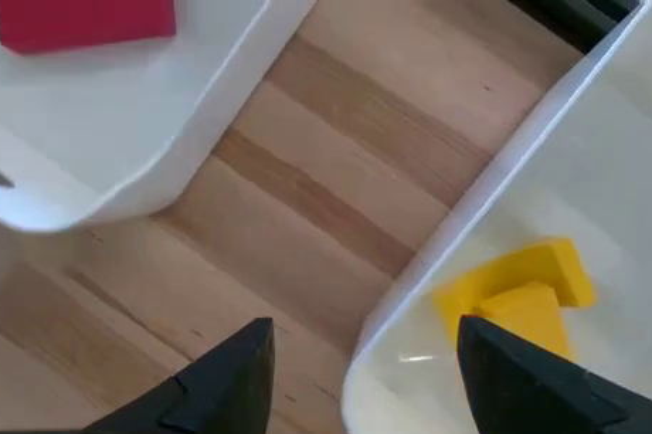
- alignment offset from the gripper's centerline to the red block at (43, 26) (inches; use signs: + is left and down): 5.5, -3.2
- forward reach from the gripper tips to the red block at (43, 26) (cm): 13.4
